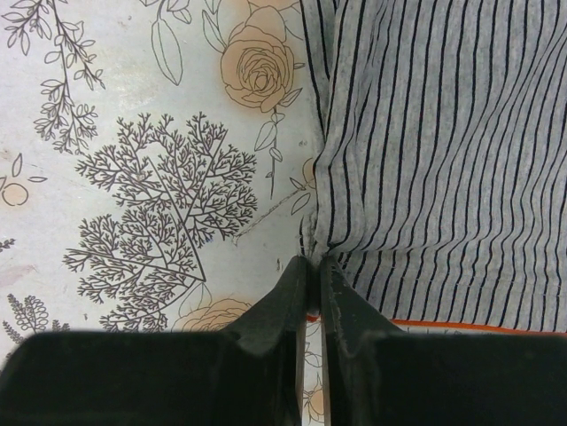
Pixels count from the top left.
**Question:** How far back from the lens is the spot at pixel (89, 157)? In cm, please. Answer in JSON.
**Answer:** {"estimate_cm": 13.3}

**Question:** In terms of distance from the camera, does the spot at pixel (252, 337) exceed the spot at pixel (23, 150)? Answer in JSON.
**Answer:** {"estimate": false}

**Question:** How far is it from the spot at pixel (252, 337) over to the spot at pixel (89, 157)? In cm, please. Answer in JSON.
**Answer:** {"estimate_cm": 9.3}

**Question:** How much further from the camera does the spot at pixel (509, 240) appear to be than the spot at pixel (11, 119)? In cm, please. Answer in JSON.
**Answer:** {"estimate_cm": 3.8}

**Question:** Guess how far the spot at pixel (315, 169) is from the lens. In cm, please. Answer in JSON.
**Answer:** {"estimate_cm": 14.7}

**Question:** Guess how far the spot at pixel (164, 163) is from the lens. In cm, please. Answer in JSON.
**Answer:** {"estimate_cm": 13.8}

